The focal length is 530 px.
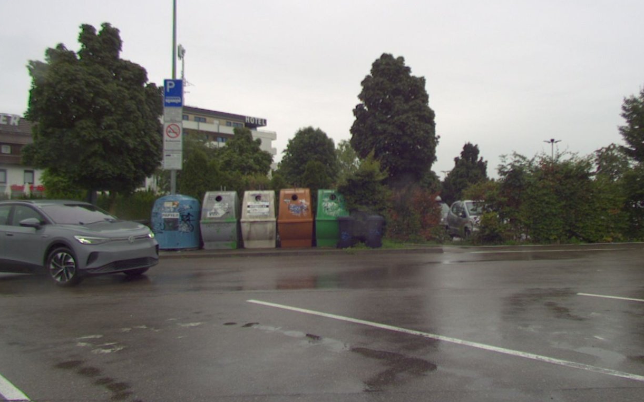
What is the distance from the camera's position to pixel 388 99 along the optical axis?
19.4 m

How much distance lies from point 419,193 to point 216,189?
6.91 m

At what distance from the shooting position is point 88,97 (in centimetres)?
1725

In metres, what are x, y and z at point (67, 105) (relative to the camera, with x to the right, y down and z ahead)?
(-8.03, -2.96, 17.20)

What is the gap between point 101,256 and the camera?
33.5ft

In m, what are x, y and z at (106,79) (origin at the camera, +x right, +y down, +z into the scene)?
(-7.28, -4.02, 18.38)

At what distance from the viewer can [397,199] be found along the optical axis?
742 inches

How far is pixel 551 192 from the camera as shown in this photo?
16.4 m

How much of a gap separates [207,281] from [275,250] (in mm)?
2104

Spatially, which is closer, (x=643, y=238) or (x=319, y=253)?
(x=319, y=253)

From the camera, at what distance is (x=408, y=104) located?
790 inches

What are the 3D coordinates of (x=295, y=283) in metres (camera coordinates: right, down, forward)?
(-0.75, 2.31, 15.25)

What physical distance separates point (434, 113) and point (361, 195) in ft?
20.2

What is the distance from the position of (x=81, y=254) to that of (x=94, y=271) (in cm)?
42

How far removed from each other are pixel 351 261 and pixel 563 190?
25.5 feet

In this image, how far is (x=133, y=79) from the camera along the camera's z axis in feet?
62.4

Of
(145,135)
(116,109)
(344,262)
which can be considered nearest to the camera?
(344,262)

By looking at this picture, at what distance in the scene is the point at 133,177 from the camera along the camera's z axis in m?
19.0

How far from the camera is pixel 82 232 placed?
10.2m

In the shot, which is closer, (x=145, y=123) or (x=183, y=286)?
(x=183, y=286)

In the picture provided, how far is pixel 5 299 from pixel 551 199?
14457 millimetres

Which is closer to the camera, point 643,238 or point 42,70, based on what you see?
point 643,238

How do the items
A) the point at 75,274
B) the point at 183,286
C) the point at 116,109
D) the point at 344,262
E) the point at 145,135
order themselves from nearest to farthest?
the point at 75,274, the point at 344,262, the point at 183,286, the point at 116,109, the point at 145,135
